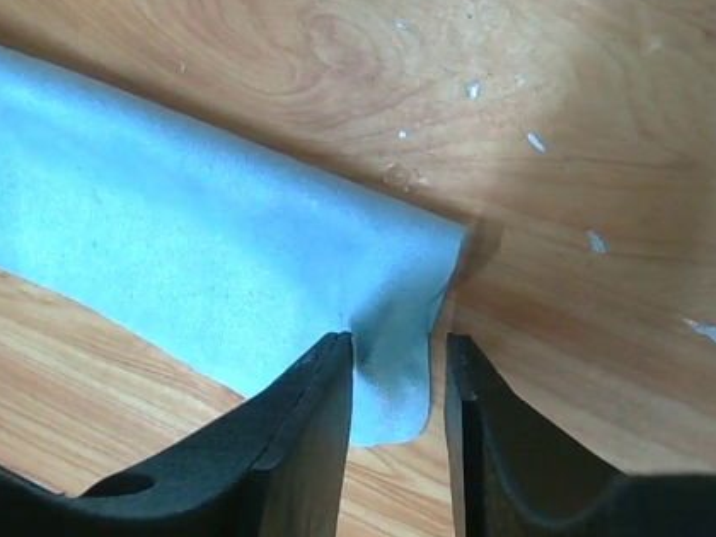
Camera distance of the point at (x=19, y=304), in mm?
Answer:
206 mm
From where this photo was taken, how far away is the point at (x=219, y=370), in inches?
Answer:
7.0 in
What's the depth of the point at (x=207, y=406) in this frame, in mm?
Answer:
192 mm
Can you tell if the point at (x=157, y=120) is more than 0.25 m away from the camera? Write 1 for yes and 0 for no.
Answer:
0
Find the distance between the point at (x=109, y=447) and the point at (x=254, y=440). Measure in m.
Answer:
0.141 m
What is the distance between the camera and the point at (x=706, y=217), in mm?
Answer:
117 mm
